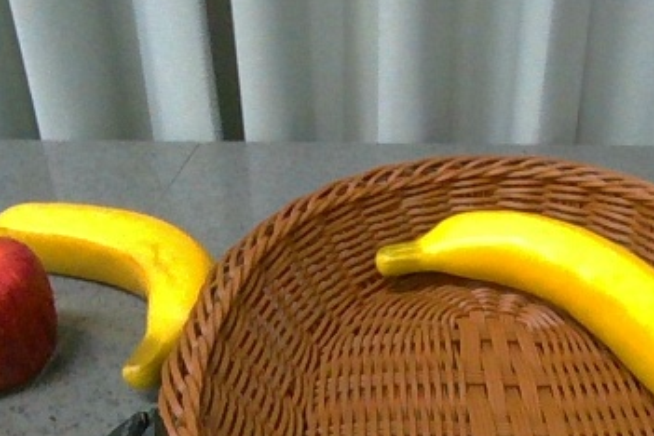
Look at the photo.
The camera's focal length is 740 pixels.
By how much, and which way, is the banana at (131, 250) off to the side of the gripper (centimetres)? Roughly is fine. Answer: 14cm to the left.
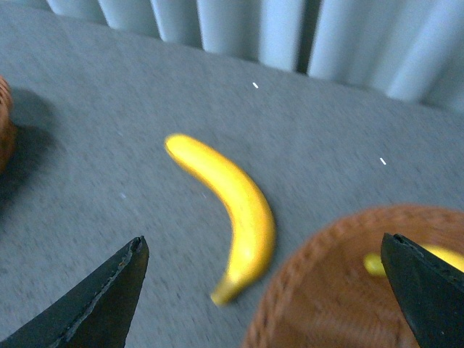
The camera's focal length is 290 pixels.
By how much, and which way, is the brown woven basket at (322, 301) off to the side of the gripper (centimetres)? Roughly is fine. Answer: 7cm to the right.
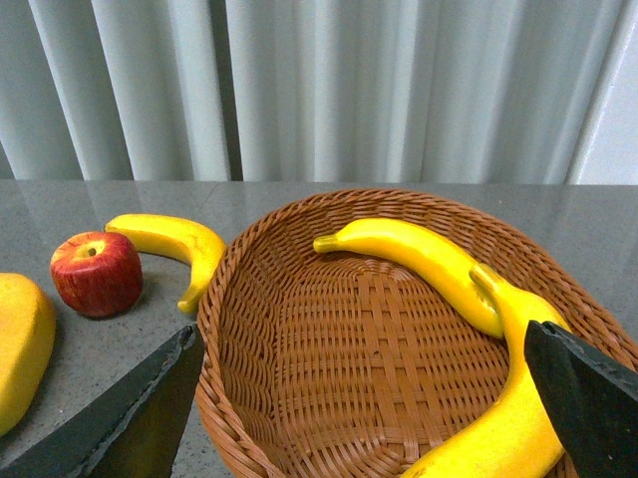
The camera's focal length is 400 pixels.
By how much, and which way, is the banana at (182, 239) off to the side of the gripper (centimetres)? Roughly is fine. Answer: 14cm to the left.
